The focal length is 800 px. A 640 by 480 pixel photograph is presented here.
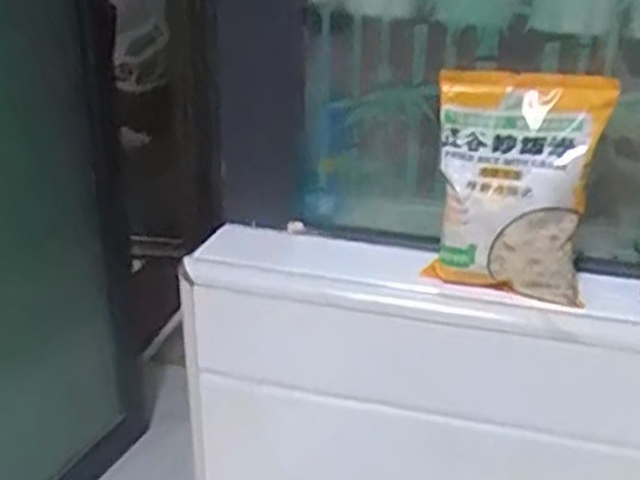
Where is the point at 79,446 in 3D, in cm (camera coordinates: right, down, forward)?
(-61.2, 52.5, 204.2)

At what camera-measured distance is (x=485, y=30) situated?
0.72 m

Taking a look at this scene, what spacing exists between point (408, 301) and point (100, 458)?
5.234 ft

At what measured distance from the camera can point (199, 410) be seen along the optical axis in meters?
0.84

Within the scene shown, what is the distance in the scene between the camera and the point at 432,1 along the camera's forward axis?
750 millimetres

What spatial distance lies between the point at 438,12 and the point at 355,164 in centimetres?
17.5

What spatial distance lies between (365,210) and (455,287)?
0.547 feet

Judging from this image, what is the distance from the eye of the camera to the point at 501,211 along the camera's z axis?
2.286 ft

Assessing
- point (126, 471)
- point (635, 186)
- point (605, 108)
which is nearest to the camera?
point (605, 108)

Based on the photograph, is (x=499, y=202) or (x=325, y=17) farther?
(x=325, y=17)

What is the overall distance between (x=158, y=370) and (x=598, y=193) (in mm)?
1926

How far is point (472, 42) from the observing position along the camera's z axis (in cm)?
71.5

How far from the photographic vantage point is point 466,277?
0.72m

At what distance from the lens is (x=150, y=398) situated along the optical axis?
2426 mm

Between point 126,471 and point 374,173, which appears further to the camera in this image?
point 126,471

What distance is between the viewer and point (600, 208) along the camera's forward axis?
0.78 meters

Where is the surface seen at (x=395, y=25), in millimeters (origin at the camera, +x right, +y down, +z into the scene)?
(72, -205, 761)

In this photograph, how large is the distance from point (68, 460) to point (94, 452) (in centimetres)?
8.0

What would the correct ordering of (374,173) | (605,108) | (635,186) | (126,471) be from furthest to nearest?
(126,471) > (374,173) > (635,186) > (605,108)

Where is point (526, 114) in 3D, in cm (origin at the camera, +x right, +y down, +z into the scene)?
(18.3, -11.1, 70.3)

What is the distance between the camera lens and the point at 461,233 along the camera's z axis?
714mm

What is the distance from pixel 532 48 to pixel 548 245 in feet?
0.60

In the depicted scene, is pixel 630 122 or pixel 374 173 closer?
pixel 630 122
